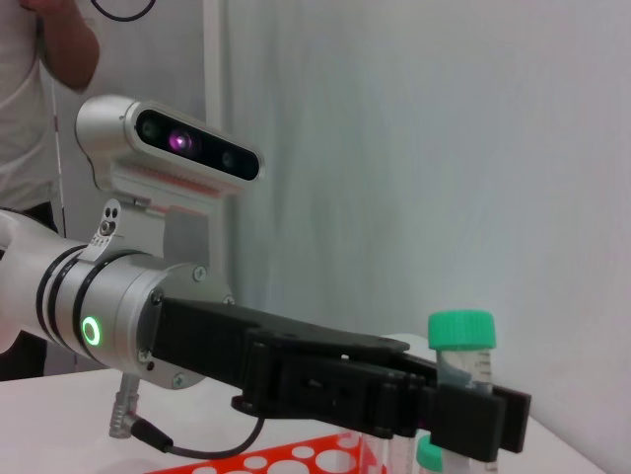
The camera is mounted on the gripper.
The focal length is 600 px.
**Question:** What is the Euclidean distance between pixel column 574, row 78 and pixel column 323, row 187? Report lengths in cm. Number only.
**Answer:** 50.0

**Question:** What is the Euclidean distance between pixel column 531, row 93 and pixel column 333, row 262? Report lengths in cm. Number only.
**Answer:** 45.6

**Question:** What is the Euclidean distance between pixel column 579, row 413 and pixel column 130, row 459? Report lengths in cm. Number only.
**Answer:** 36.2

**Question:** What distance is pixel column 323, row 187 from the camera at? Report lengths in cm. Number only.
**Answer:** 95.0

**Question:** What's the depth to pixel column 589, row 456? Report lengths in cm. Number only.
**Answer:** 49.7

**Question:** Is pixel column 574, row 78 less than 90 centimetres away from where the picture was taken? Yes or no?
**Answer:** yes

